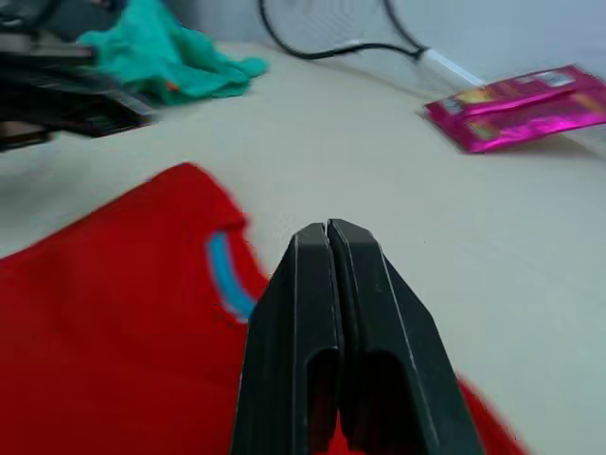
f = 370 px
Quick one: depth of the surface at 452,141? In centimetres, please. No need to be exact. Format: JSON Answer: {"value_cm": 46}
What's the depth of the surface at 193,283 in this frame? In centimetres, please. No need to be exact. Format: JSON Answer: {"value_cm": 20}
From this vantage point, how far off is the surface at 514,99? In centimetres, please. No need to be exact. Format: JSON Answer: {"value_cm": 44}
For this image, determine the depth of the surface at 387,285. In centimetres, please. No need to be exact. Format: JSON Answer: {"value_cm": 7}
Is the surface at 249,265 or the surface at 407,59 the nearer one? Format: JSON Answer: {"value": "surface at 249,265"}
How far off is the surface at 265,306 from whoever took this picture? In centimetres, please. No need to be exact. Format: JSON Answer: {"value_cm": 7}
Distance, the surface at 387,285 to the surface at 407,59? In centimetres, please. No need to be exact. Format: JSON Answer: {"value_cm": 59}
